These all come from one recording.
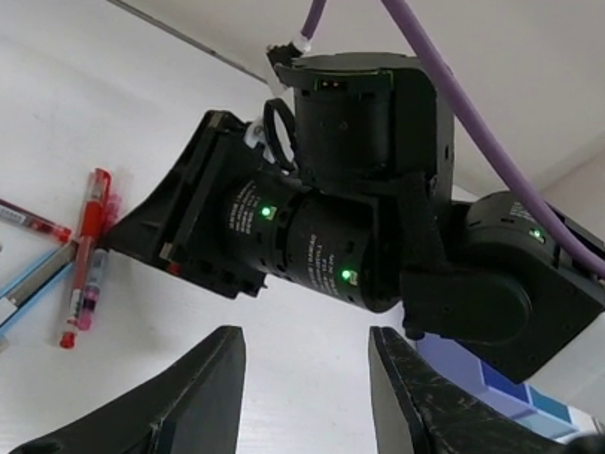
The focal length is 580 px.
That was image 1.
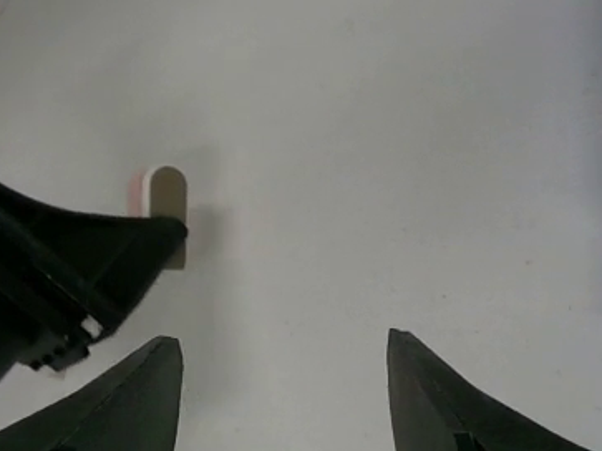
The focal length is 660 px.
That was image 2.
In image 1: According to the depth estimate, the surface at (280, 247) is 0.298 m from the camera.
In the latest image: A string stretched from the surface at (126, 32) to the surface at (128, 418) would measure 0.461 m.
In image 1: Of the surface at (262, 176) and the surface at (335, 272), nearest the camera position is the surface at (335, 272).
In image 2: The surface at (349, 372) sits 0.357 m from the camera.
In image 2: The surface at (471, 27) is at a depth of 0.338 m.
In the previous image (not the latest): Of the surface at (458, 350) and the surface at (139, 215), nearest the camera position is the surface at (139, 215).
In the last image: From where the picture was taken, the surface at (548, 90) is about 0.310 m away.
